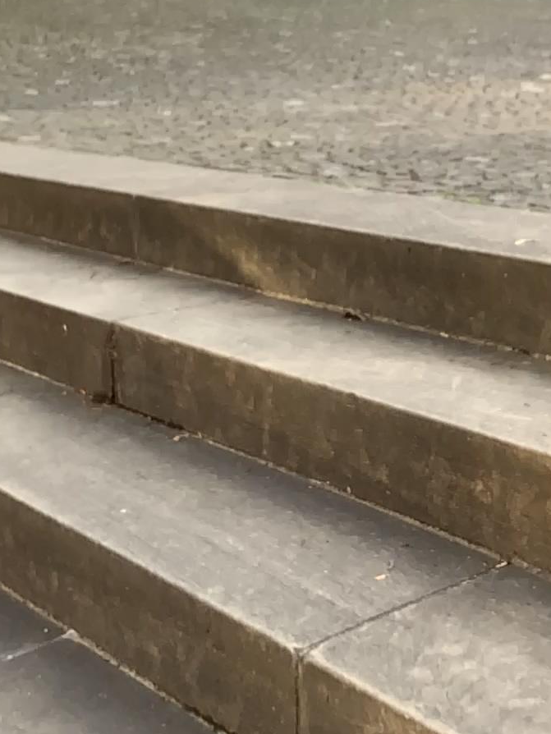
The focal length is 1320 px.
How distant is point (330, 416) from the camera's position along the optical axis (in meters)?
1.85

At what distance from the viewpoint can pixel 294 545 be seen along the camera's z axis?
1689mm

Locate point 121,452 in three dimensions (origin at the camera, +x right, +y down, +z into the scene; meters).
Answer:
(-0.23, 0.13, 2.05)

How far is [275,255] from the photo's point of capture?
2.43 metres

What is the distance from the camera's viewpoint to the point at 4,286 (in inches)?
102

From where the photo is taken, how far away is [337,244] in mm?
2301

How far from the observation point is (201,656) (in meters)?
1.56

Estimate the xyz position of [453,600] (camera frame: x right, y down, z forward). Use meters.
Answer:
(0.20, 0.26, 1.52)

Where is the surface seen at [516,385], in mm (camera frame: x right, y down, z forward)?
(330, 25, 1817)

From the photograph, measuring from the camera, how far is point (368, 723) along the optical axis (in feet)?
4.43

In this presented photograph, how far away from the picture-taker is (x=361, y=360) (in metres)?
1.94

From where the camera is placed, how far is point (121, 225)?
113 inches
